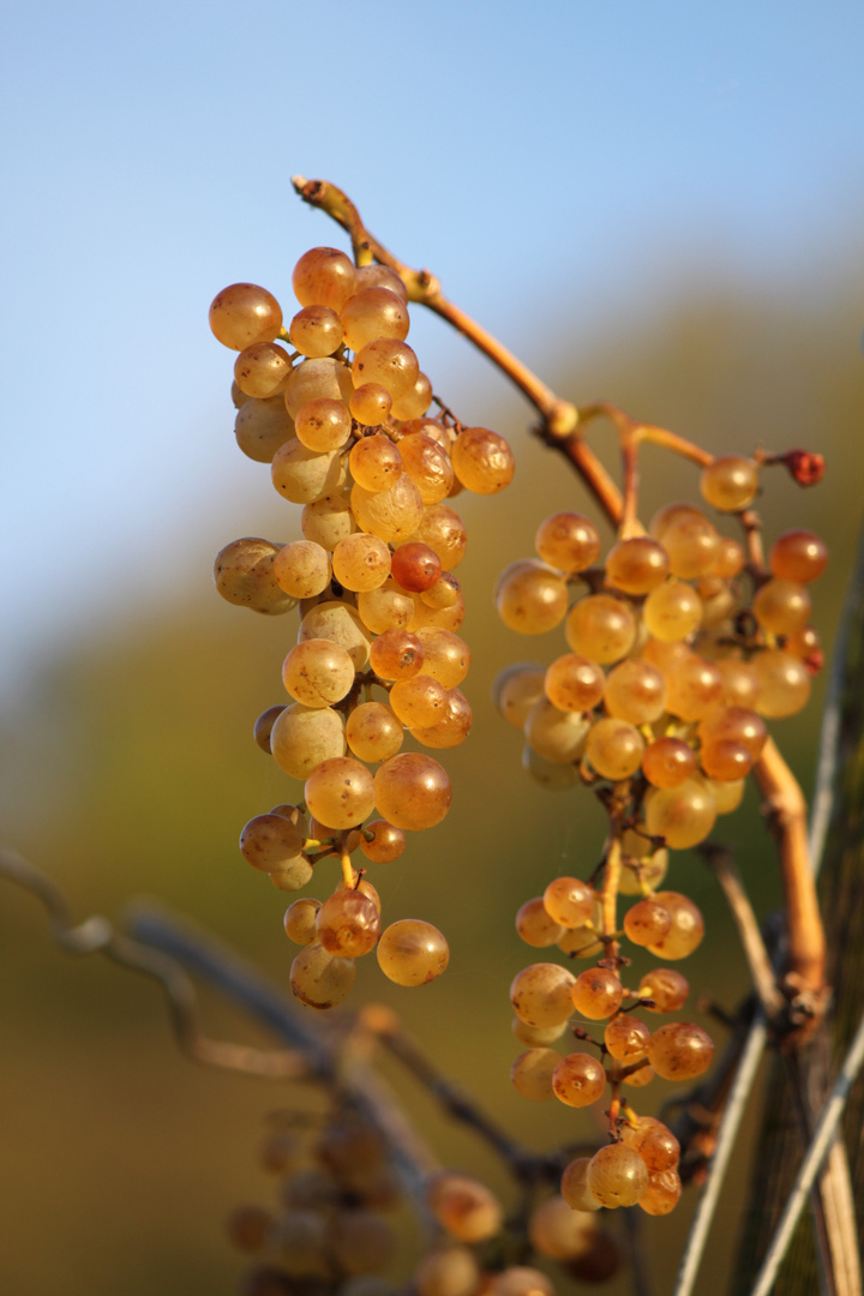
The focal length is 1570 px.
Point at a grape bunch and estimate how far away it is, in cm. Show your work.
Pixel: (355, 600)
Opposite edges: (340, 253), (345, 994)
Size in the image = √((345 - 340)² + (994 - 253)²) = 741 px
Real size ≈ 13.1 cm
Distance = focal length × real size / size in the image = 1570 × 13.1 / 741 = 27.8 cm
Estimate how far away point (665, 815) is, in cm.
32.5
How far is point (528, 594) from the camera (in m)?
0.33
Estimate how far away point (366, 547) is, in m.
0.27
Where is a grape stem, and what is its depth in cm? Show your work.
Pixel: (478, 336)
Opposite edges: (299, 175), (621, 515)
Size in the image = √((621 - 299)² + (515 - 175)²) = 468 px
Real size ≈ 10.0 cm
Distance = focal length × real size / size in the image = 1570 × 10.0 / 468 = 33.5 cm
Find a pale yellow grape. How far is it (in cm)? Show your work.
Pixel: (250, 577)
Opposite edges: (227, 545), (279, 615)
Size in the image = √((279 - 227)² + (615 - 545)²) = 87 px
Real size ≈ 1.6 cm
Distance = focal length × real size / size in the image = 1570 × 1.6 / 87 = 28.9 cm
